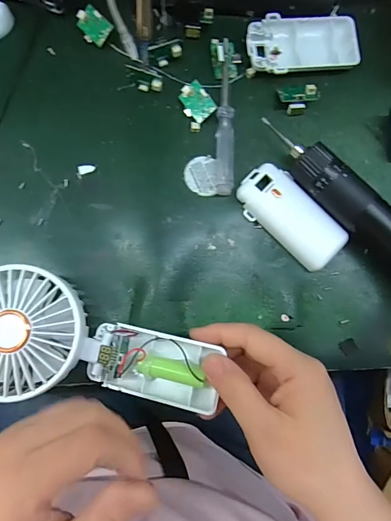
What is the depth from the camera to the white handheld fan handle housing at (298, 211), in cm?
29.4
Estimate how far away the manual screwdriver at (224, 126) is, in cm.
30.5
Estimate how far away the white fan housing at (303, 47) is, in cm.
31.5
